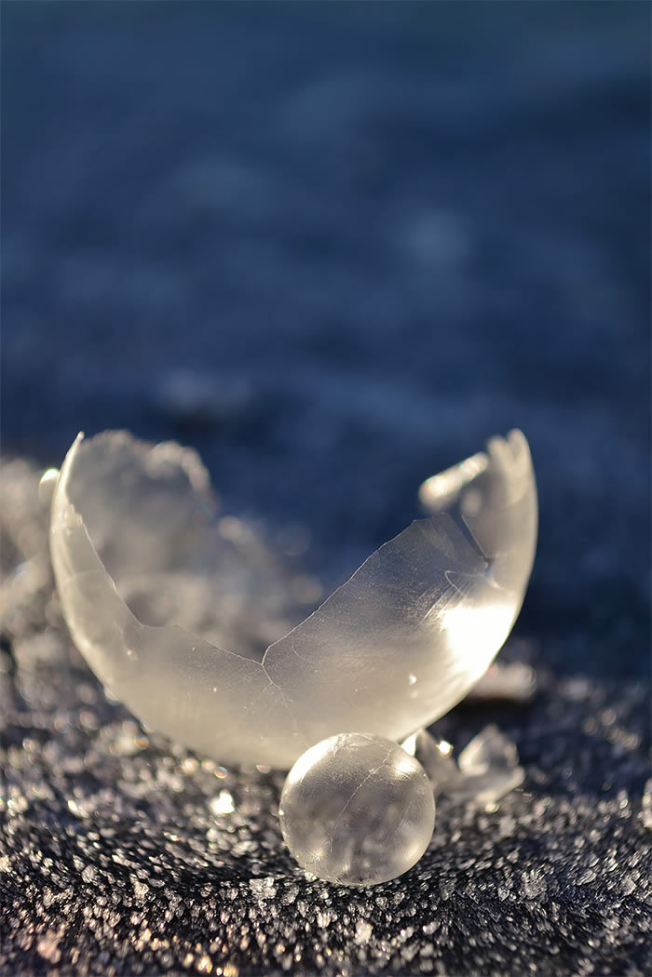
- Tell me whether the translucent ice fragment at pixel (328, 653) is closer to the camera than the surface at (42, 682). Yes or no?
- yes
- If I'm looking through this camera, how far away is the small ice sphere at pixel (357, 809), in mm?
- ~130 millimetres
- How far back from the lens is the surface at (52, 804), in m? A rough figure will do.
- ~0.15 metres
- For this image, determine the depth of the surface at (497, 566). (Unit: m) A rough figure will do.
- ~0.14 metres
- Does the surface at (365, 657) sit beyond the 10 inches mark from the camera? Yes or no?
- no
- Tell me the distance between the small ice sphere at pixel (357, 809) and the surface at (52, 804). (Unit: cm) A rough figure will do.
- ~3 centimetres
